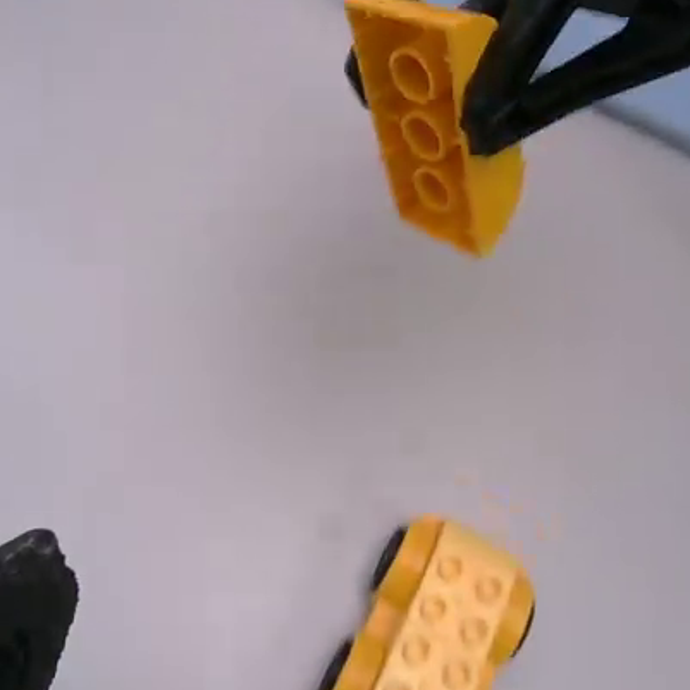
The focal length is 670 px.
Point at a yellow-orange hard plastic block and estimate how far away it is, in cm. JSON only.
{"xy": [418, 49], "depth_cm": 13.1}
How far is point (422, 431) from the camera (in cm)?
31.8
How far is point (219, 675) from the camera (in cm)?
24.7
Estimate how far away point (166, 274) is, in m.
0.334
